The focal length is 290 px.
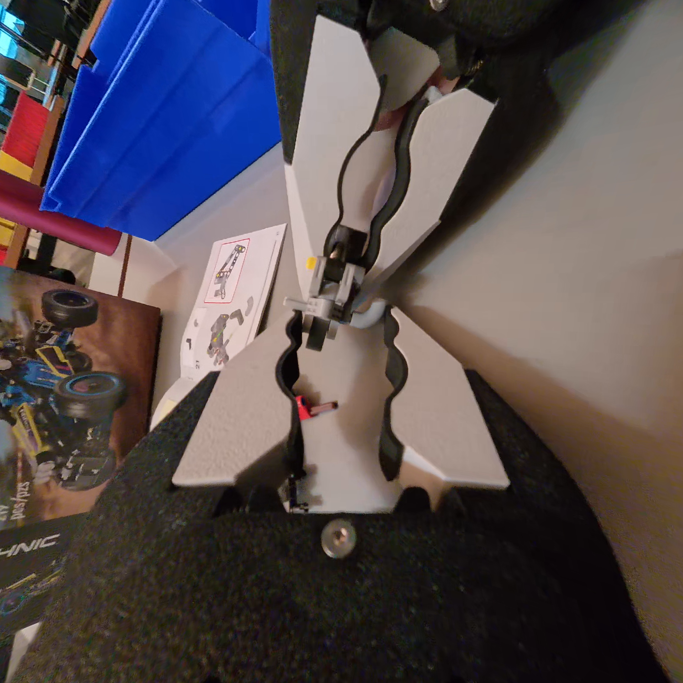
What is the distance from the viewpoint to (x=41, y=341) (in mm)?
231

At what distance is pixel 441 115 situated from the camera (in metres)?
0.103

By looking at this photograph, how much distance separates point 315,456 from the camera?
0.163 metres

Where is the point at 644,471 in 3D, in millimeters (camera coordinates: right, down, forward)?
(95, 41, 90)

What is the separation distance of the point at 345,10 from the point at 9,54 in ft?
22.549

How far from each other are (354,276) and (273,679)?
11.0cm

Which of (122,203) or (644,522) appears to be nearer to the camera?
(644,522)

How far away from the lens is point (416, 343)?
10.7cm

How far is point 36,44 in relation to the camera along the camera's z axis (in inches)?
118.26

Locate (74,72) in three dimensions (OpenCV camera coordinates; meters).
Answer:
(-2.792, -2.814, 3.000)

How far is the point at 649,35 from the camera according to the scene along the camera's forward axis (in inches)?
4.43

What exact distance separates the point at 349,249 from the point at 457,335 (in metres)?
0.065

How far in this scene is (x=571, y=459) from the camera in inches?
3.96

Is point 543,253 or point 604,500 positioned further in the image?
point 543,253

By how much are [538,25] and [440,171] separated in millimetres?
47

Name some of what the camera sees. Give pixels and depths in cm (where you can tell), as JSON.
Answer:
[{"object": "maroon roll", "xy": [55, 218]}, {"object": "bent grey tube", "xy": [368, 318], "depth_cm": 13.5}, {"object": "open instruction booklet", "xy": [236, 296], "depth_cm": 23.6}, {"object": "small grey connector assembly", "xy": [325, 296], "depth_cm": 12.3}]

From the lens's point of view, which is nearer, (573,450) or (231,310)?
(573,450)

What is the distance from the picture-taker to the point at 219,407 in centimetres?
8.0
